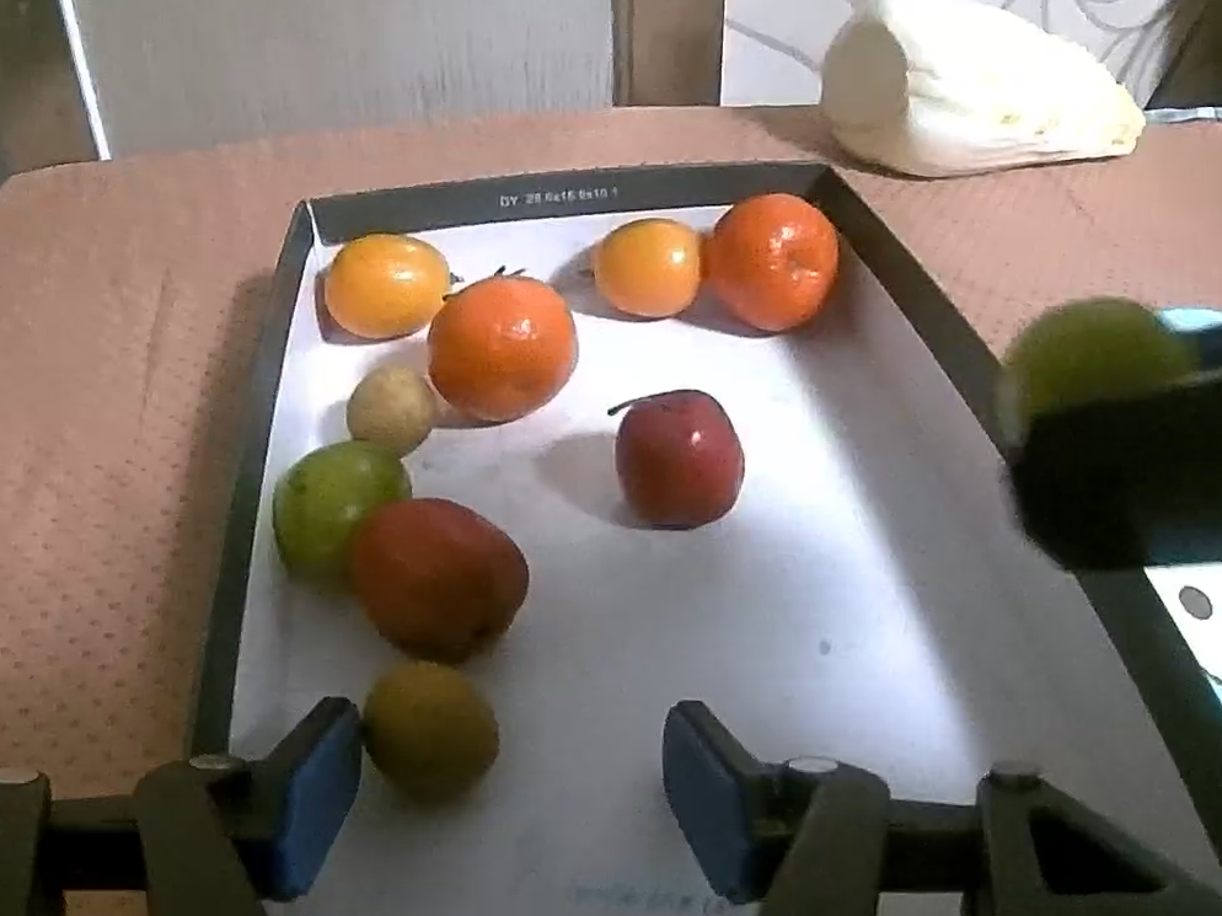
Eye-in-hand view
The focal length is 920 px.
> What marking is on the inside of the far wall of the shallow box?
It has a short line of small, pale printed letters and numbers.
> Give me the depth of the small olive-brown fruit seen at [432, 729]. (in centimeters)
Close to 15.9 cm.
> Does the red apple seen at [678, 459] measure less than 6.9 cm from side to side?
Yes.
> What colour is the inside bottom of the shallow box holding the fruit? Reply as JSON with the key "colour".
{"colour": "white"}
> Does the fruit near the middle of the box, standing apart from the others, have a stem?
Yes, a thin dark stem sticks out from its top.
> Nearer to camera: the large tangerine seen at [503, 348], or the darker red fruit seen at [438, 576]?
The darker red fruit is closer.
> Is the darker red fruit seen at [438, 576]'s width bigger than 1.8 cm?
Yes.
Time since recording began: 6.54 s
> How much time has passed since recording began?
6.54 s
